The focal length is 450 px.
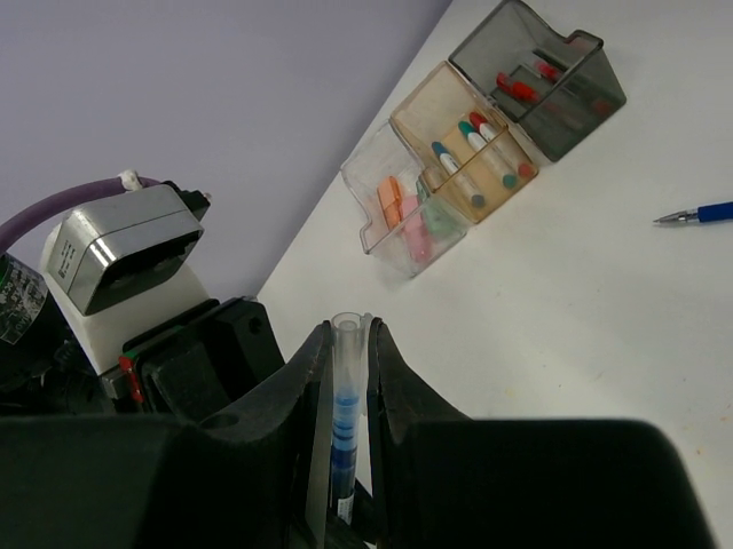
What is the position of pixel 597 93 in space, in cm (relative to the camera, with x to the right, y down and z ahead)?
(17.6, -14.3, 34.6)

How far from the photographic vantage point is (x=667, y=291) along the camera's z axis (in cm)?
27.9

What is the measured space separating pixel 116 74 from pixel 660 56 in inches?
21.68

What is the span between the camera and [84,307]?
0.157 m

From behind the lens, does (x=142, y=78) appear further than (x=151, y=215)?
Yes

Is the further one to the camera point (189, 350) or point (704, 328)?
point (704, 328)

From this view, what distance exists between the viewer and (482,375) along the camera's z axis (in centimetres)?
34.7

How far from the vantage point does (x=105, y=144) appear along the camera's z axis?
0.539 m

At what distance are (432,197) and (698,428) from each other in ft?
0.783

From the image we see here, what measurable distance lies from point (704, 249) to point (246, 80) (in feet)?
1.746

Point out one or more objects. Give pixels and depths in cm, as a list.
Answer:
- loose pen (699,213): 27.8 cm

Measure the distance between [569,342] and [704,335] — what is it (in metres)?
0.077

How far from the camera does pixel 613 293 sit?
302 mm

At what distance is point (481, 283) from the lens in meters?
0.387

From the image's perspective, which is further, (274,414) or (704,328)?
(704,328)

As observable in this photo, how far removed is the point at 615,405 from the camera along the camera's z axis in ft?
0.892

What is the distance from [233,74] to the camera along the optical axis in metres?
0.572

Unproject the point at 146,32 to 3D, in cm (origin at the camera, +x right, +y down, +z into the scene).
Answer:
(-25.6, -28.2, 51.3)
